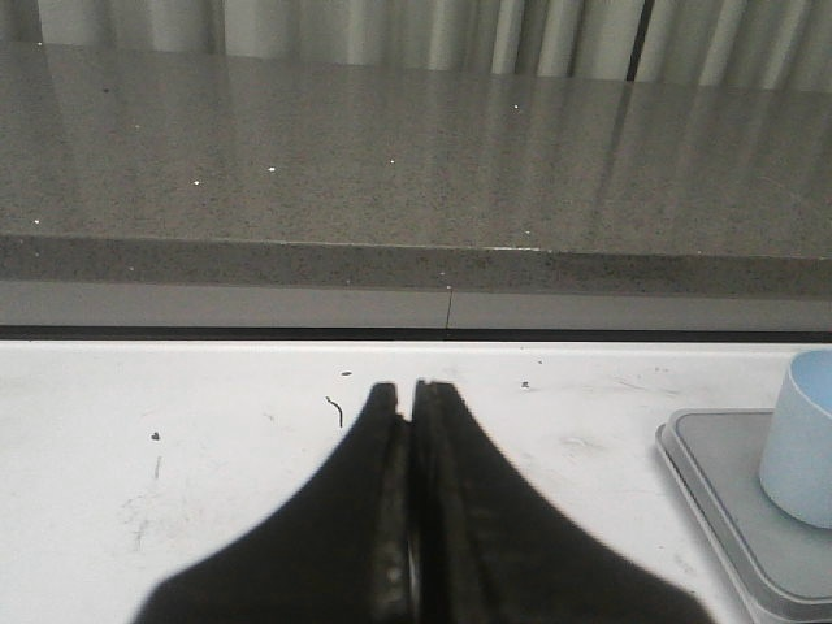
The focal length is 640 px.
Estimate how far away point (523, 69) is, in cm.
111.9
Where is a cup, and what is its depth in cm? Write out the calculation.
Location: (796, 467)
Edge pixels: (795, 356), (795, 518)
Apparent size = 518 - 356 = 162 px
Actual size ≈ 9.4 cm
Distance = focal length × actual size / apparent size = 640 × 9.4 / 162 = 37.1 cm
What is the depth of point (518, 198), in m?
0.616
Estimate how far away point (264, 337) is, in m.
0.555
